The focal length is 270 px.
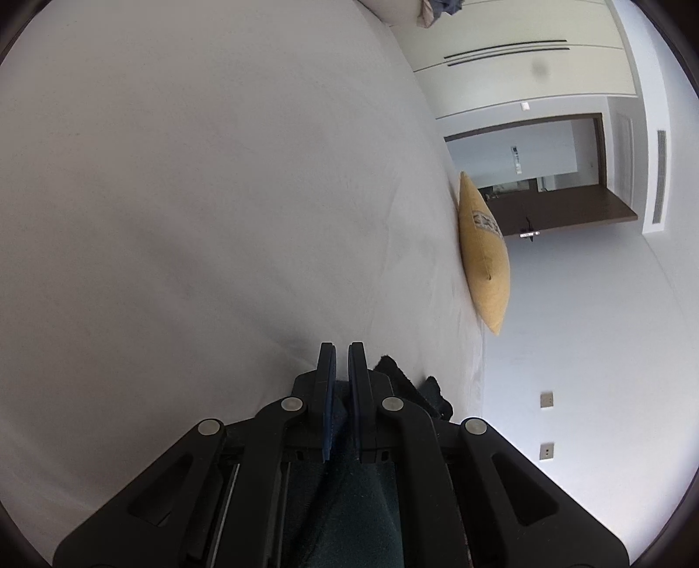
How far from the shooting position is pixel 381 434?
71 millimetres

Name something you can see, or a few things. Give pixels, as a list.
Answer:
- dark garment [406, 384]

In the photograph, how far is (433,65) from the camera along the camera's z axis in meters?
1.257

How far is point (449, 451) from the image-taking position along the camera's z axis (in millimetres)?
64

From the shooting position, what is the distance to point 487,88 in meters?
1.272

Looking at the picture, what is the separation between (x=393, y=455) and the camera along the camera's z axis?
6.6 centimetres

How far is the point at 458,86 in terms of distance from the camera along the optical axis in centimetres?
133.2

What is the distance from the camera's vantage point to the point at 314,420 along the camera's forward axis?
7.5 centimetres

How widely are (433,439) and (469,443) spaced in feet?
0.037

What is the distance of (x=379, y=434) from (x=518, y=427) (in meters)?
2.143

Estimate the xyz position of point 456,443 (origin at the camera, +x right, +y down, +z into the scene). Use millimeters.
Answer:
(34, 48, 65)

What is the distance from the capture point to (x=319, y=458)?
0.067 metres

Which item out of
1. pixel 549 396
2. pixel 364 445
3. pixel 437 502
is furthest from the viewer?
pixel 549 396

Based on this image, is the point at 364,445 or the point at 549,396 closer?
the point at 364,445

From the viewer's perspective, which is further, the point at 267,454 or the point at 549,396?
the point at 549,396

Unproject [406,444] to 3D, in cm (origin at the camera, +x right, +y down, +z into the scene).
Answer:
(1.7, 4.3, 6.1)
